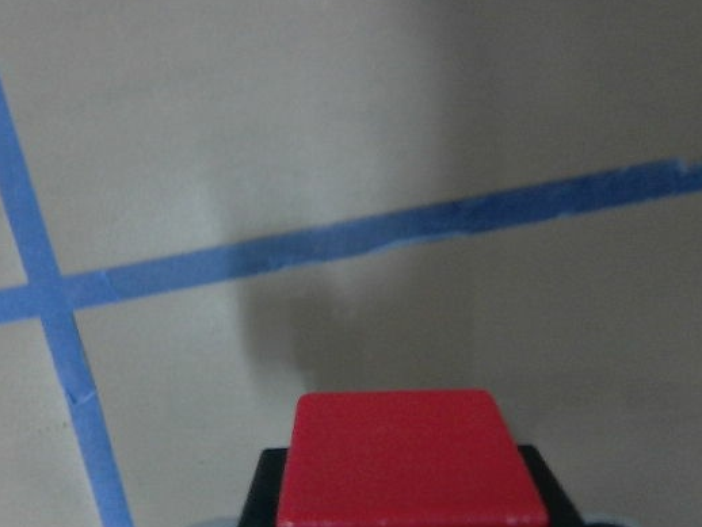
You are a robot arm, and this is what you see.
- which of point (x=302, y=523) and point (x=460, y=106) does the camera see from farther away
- point (x=460, y=106)
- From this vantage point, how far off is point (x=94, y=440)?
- 19.1 cm
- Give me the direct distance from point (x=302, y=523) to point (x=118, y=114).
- 11.6 cm
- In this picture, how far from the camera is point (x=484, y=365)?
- 18.0 cm
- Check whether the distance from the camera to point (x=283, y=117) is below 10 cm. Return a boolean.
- false
